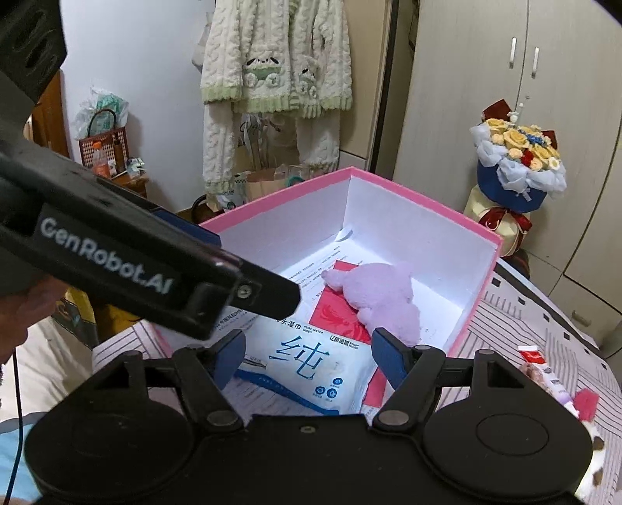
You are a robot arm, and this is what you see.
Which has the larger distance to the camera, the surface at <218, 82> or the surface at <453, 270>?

surface at <218, 82>

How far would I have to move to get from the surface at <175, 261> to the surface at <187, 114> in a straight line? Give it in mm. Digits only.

1521

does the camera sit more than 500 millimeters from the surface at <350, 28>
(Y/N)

Y.

